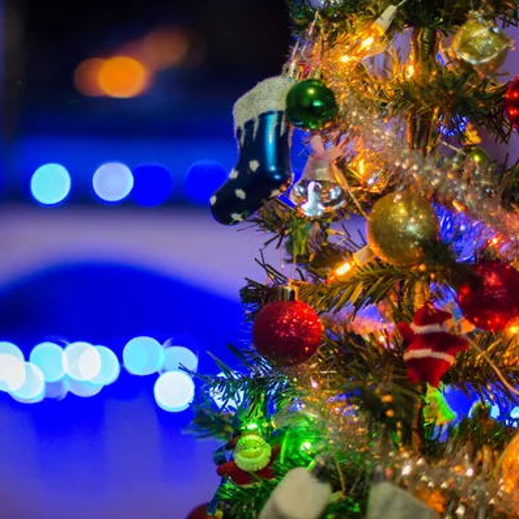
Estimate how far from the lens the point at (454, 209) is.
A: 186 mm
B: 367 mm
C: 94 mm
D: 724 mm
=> D
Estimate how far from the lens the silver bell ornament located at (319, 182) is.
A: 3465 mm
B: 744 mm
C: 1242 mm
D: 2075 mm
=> B
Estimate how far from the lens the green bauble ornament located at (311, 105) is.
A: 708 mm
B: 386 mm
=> A
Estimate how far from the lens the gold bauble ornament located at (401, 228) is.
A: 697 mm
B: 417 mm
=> A
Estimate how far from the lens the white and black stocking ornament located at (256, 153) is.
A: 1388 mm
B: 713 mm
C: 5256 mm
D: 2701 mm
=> B
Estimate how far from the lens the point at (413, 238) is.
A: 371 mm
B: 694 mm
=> B
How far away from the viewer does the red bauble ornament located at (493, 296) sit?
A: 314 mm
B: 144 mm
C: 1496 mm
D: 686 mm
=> D
